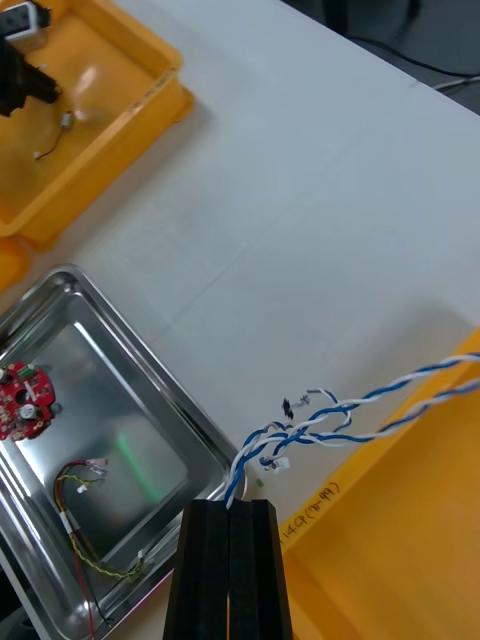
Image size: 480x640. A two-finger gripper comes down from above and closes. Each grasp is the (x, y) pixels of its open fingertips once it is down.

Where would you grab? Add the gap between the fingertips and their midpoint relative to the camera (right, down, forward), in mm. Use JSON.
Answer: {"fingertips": [[292, 403], [336, 456]], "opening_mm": 64, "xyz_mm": [80, 106, 384]}

